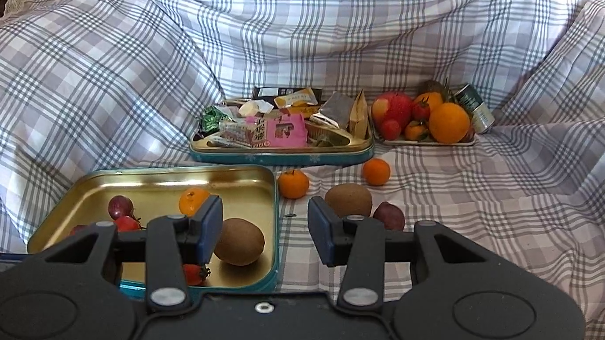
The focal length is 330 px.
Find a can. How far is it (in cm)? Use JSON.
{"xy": [467, 97], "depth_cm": 54.9}
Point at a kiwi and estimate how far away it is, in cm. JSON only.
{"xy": [241, 240], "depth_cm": 31.4}
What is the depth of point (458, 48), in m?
0.532
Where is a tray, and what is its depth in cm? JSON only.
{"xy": [247, 190], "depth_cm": 44.5}
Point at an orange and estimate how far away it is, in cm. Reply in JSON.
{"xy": [376, 170], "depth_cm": 42.7}
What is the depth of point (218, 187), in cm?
45.7
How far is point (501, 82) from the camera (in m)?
0.513
